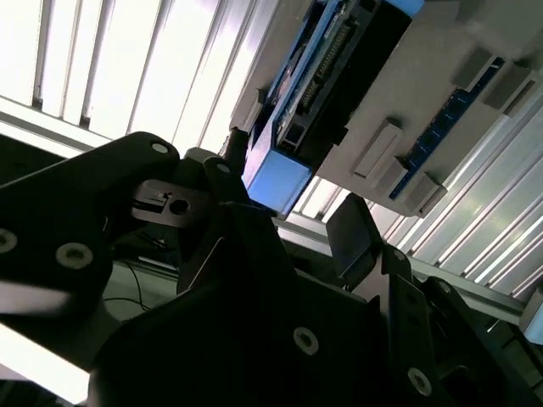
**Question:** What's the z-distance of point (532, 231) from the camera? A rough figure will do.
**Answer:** 0.36 metres

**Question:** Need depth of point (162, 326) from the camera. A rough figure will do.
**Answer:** 0.06 metres

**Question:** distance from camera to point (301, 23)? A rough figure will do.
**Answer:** 0.25 metres

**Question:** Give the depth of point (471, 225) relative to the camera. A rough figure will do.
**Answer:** 0.36 metres

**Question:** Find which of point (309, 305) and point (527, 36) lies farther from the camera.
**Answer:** Point (527, 36)

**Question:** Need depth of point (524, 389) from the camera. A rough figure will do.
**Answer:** 0.09 metres

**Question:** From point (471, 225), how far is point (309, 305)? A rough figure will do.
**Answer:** 0.35 metres

